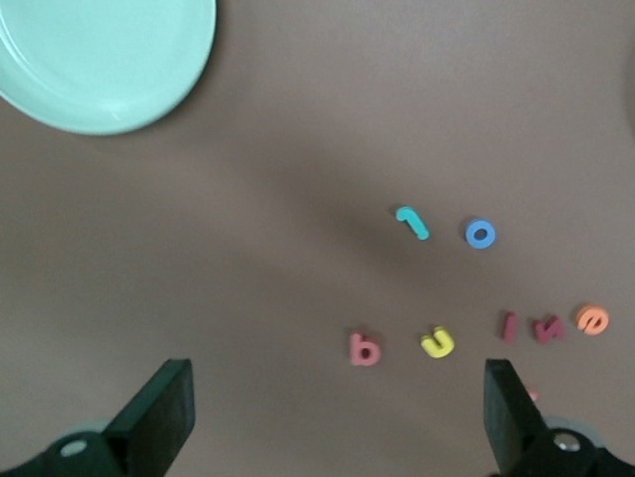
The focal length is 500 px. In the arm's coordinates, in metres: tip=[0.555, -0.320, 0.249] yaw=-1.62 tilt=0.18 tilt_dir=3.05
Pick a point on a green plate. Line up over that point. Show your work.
Green plate: pixel (88, 4)
Going straight down, the gripper lands at: (360, 175)
Offset right in the image: about -0.205 m
Offset up in the image: about 0.140 m
Image right, in the arm's axes = (cos(yaw), sin(yaw)) = (cos(-1.62), sin(-1.62)) = (-0.049, -0.999)
Image up, in the arm's axes = (-sin(yaw), cos(yaw)) = (0.999, -0.049)
Move = offset right * image right + offset up * image up = -0.205 * (-0.049, -0.999) + 0.140 * (0.999, -0.049) = (0.150, 0.198) m
Target = tip + move = (0.555, -0.320) + (0.150, 0.198) = (0.705, -0.122) m
Distance to move = sqrt(0.150^2 + 0.198^2) = 0.248 m
Lined up before moving (within 0.02 m)? 0.248 >= 0.02, so no
